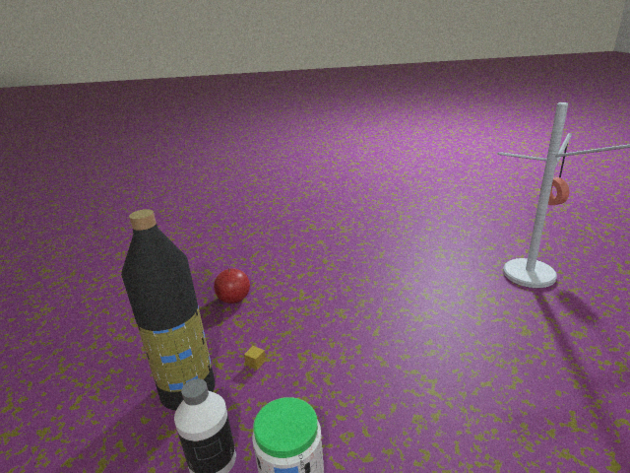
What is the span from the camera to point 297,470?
47.4 centimetres

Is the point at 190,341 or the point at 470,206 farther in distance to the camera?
the point at 470,206

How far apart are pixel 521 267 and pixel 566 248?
17.5cm

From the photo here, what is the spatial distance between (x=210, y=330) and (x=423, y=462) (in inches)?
17.69

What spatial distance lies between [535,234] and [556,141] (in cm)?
19.2

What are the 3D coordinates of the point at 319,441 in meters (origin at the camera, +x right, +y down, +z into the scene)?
(0.005, 0.234, 0.491)

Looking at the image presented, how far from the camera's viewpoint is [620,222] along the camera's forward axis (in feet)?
3.691

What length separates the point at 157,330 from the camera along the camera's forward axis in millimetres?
591

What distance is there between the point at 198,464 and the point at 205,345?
170 mm

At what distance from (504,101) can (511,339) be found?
2.224 m

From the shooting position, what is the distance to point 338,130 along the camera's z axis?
2.178m

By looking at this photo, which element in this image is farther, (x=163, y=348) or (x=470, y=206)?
(x=470, y=206)

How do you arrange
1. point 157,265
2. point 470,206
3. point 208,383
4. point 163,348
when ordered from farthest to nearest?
1. point 470,206
2. point 208,383
3. point 163,348
4. point 157,265

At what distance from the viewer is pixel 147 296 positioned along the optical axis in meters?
0.565

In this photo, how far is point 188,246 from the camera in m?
1.144

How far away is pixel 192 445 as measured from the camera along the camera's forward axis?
52.5 centimetres

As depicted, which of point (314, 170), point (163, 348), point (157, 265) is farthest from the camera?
point (314, 170)

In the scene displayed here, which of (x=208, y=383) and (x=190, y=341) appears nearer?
(x=190, y=341)

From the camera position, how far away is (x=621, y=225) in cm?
111.0

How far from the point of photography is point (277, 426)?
48.8 cm

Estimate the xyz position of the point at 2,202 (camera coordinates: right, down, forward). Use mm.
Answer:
(-1109, -121, 1531)

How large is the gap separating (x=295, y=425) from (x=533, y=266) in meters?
0.660

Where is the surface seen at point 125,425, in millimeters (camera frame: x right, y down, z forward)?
(-283, 281, 644)
